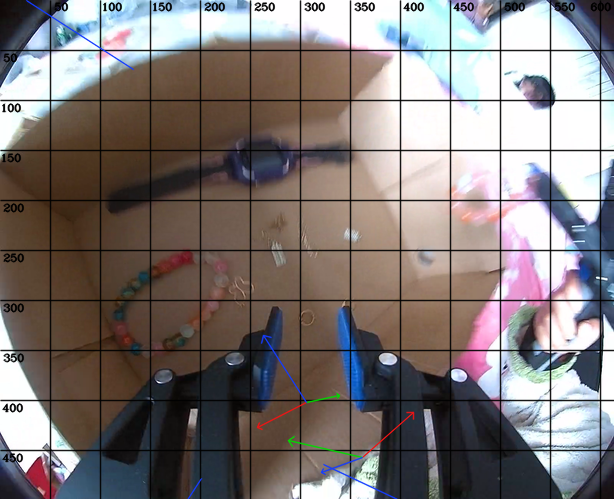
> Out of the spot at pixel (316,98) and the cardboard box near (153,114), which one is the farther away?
The spot at pixel (316,98).
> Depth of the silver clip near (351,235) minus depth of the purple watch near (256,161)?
About 4.5 cm.
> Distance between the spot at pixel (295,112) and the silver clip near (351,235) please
About 12.9 cm.
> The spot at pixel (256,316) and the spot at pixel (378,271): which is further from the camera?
The spot at pixel (378,271).
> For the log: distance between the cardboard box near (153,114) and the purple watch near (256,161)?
About 9.2 cm.
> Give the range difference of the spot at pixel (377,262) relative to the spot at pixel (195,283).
About 7.1 cm.
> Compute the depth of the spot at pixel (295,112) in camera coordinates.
About 18.9 cm.
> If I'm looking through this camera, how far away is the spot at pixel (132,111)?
About 8.5 cm.
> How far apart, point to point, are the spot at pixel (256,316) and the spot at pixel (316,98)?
About 19.6 cm.
